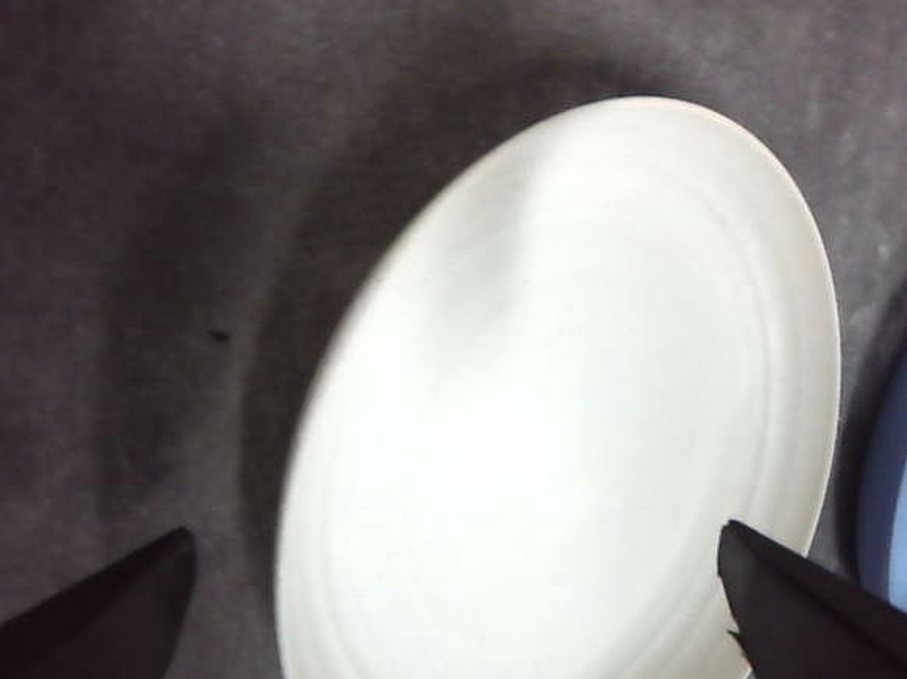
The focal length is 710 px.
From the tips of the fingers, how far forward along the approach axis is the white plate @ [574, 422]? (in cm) 8.5 centimeters.
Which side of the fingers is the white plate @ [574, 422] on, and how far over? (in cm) 3.2 centimeters to the right.
